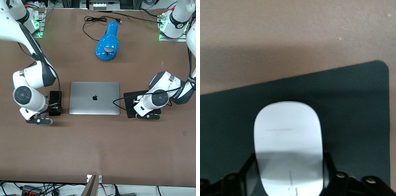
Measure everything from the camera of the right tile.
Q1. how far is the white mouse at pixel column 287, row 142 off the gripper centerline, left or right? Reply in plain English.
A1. 0.001 m left or so.

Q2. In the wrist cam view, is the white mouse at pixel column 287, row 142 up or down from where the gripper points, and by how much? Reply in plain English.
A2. It's 0.028 m up.

